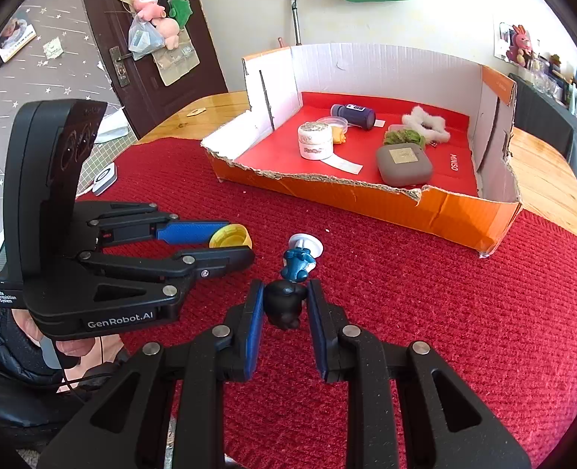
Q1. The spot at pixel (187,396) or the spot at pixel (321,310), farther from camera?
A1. spot at pixel (321,310)

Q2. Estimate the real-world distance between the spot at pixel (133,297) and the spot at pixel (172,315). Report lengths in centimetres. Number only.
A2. 2.0

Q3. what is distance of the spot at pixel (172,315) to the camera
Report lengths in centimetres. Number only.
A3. 9.2

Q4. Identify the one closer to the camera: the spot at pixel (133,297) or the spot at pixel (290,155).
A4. spot at pixel (133,297)

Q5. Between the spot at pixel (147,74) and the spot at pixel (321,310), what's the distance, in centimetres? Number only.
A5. 150.2

